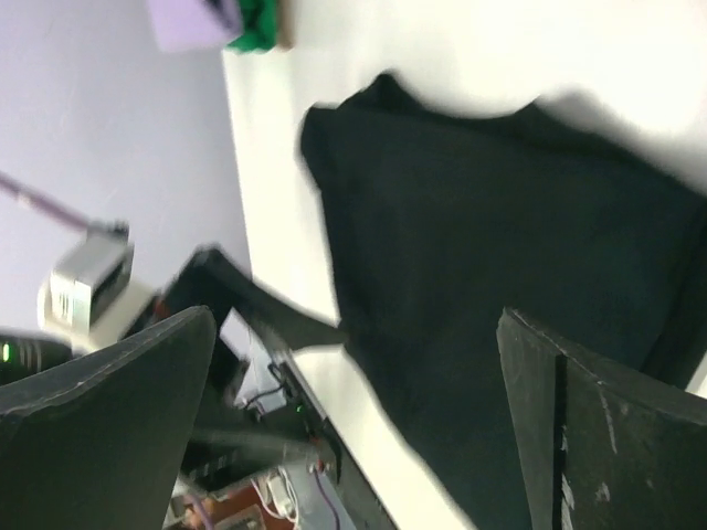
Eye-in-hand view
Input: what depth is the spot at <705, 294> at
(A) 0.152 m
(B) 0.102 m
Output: A
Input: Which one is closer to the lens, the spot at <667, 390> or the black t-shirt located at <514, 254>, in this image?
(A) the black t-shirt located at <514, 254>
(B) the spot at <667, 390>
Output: B
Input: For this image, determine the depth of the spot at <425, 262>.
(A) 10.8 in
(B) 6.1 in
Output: A
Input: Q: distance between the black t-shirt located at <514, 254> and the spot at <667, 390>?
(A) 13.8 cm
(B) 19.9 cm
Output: A
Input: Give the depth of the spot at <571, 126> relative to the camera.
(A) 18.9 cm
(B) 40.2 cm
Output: A
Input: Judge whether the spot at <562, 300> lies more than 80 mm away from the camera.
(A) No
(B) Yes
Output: B
